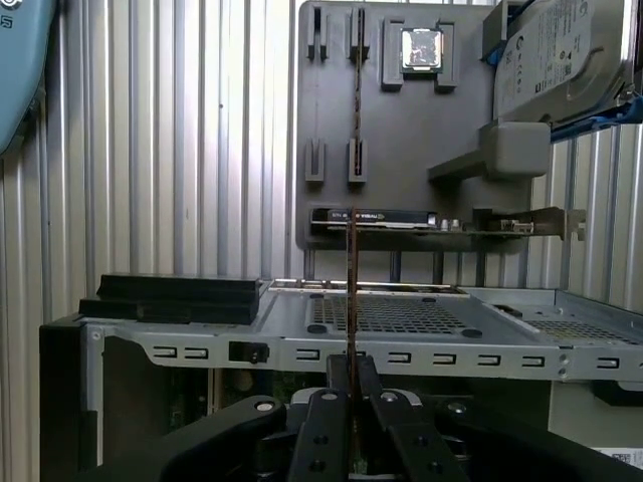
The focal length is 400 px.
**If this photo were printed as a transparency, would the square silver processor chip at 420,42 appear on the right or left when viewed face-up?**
right

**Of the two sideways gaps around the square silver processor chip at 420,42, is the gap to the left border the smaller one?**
no

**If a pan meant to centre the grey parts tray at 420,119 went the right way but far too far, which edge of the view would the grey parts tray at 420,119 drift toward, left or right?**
left

